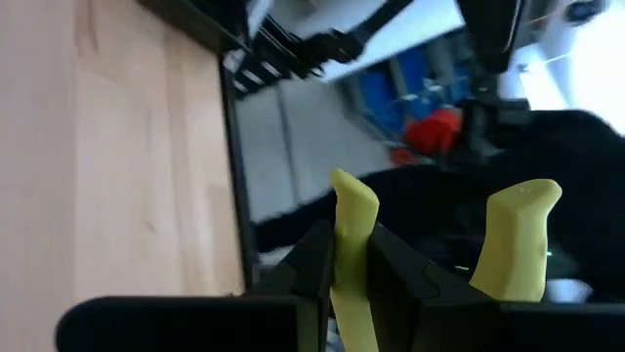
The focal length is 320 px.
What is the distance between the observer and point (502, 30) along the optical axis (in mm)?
138

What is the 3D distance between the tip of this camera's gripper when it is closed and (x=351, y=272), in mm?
20

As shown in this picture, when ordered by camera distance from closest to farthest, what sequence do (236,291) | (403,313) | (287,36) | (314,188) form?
(403,313) → (236,291) → (287,36) → (314,188)

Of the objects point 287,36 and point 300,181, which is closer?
point 287,36

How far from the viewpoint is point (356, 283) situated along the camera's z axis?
0.091 metres

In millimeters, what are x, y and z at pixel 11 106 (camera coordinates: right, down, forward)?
(-217, -52, 224)

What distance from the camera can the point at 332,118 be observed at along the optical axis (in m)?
3.597

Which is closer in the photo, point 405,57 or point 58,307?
point 58,307

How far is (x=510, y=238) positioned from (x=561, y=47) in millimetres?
4398

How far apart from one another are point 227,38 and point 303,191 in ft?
6.857

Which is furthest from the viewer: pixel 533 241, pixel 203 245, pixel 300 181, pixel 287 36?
pixel 300 181

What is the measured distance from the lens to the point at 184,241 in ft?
1.071

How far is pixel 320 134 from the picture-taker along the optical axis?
10.361 ft

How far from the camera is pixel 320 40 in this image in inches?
26.37

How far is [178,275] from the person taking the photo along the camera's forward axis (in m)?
0.310

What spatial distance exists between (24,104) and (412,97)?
3859 millimetres

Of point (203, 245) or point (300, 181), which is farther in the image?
point (300, 181)

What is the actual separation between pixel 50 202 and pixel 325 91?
3.593 m

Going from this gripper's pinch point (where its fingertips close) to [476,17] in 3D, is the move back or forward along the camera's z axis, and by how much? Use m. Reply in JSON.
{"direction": "forward", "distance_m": 0.026}

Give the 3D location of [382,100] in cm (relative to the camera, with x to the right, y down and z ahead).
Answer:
(80.1, -94.7, 378.5)

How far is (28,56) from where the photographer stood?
242 millimetres

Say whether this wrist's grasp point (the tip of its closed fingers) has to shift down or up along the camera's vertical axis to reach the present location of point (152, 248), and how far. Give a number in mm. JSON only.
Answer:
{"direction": "down", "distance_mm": 45}

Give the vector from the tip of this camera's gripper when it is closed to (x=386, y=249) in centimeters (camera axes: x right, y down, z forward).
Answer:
(0.8, -0.1, -2.8)

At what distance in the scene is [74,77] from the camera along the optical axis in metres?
0.269

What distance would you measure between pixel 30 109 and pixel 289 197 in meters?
2.063

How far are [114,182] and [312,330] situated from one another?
285mm

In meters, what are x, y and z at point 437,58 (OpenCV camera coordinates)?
(1.374, -1.369, 3.556)
